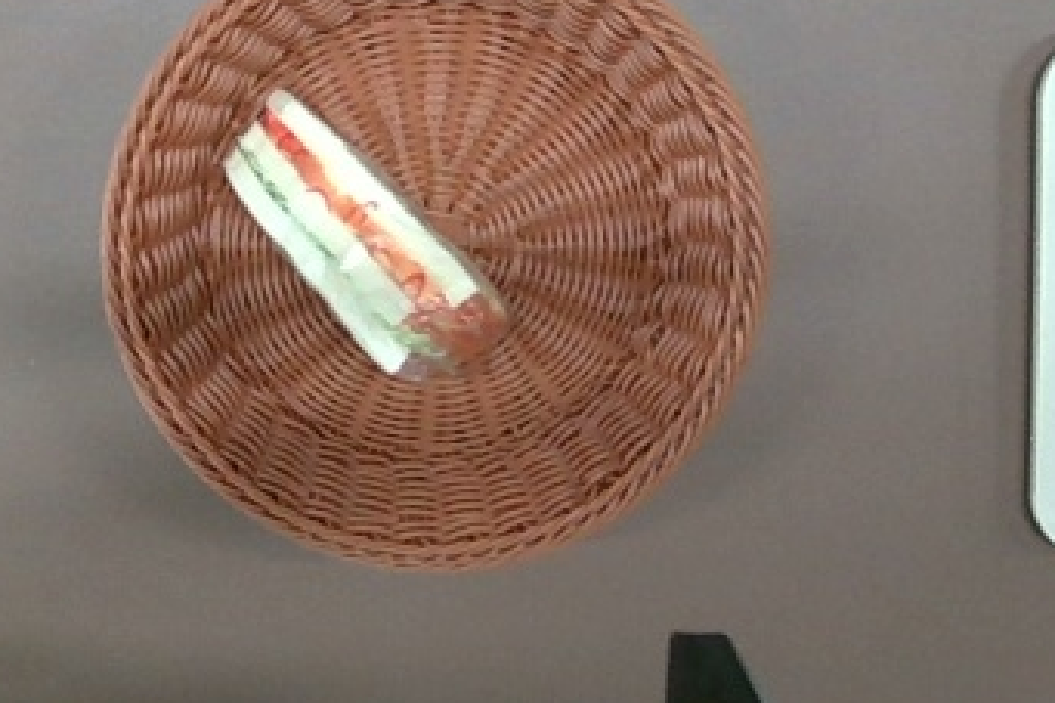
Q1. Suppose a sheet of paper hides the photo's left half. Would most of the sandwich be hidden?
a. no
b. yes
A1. b

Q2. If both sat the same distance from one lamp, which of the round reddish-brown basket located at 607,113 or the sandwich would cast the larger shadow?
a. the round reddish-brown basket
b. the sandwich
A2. a

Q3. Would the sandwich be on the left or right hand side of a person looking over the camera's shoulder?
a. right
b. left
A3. b

